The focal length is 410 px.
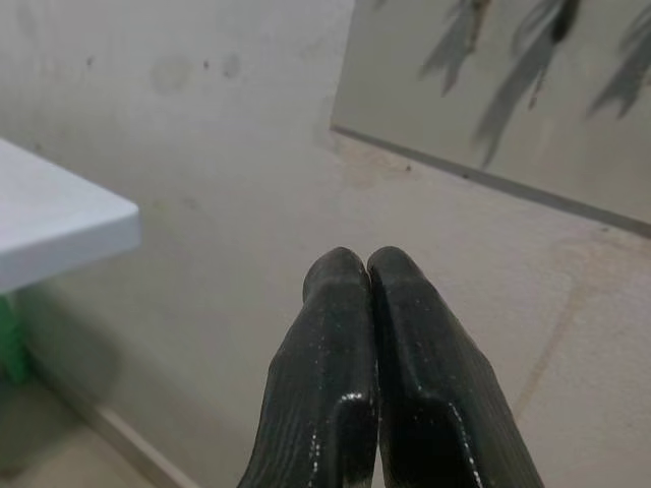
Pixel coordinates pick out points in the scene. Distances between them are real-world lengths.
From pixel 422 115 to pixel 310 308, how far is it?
13.03 inches

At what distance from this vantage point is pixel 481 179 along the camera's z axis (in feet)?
1.161

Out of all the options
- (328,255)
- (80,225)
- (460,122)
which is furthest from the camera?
(80,225)

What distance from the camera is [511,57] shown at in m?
0.314

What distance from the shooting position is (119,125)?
1.962ft

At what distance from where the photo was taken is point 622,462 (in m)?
0.352

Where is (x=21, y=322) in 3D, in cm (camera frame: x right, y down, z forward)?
(-69.8, 19.2, 93.8)

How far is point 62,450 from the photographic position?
84.9 centimetres

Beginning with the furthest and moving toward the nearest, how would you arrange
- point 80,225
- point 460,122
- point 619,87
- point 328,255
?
1. point 80,225
2. point 460,122
3. point 619,87
4. point 328,255

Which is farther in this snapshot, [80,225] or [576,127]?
[80,225]

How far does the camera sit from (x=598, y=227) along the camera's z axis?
12.39 inches

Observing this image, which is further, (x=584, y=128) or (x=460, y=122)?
(x=460, y=122)

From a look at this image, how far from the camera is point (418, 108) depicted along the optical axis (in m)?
0.366

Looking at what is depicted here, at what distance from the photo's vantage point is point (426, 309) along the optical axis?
0.226 feet

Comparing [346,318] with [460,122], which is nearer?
[346,318]

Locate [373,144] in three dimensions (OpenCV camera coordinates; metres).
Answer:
(0.048, -0.093, 0.402)

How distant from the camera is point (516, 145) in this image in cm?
33.0

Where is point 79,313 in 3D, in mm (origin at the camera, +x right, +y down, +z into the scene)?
(-497, 151, 825)

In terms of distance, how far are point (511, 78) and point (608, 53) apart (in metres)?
0.063

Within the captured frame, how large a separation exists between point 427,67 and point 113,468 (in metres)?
0.950

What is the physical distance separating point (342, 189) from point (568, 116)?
0.700 feet

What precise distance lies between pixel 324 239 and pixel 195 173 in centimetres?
20.6

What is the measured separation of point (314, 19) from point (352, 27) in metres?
0.043
